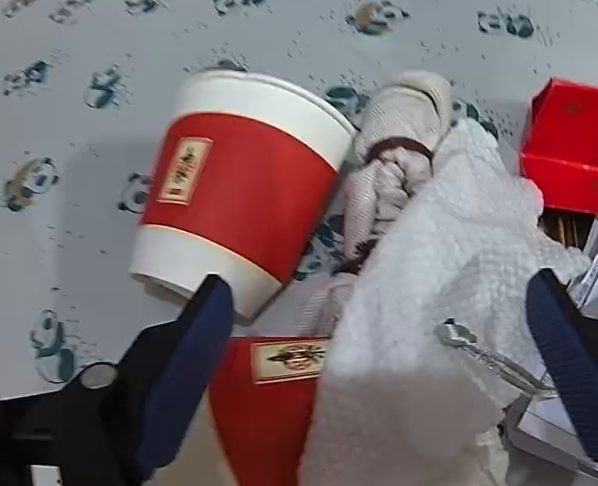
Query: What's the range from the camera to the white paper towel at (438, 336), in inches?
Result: 4.8in
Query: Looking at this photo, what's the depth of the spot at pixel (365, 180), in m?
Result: 0.171m
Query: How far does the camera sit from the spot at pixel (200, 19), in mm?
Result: 271mm
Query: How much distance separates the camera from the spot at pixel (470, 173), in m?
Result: 0.142m
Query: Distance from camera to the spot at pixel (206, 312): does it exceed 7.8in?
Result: no
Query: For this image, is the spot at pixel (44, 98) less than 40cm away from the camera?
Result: yes
